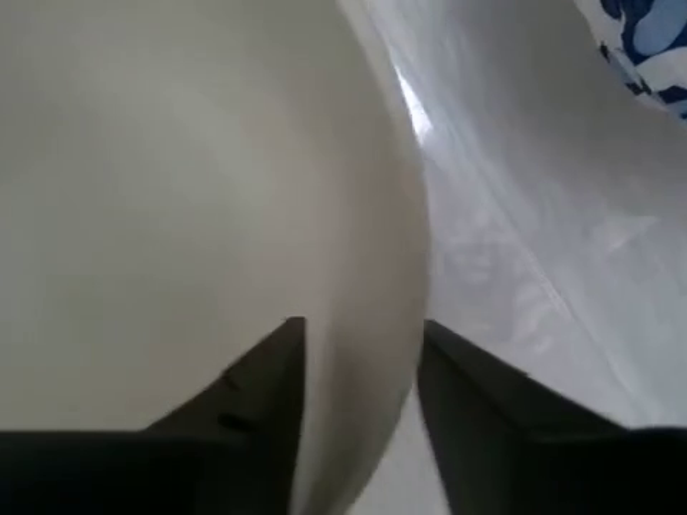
Q: distance from camera to pixel (334, 303)?
A: 5.4 inches
Q: What depth would a depth sensor at the camera report for pixel (664, 281)?
A: 5.9 inches
Q: How much is the distance from pixel (334, 303) to pixel (664, 281)?
A: 4.1 inches
Q: How much is the distance from pixel (407, 425) to pixel (450, 432)?
A: 2.9 inches
Q: From the camera, how far is pixel (407, 425)?
A: 6.0 inches
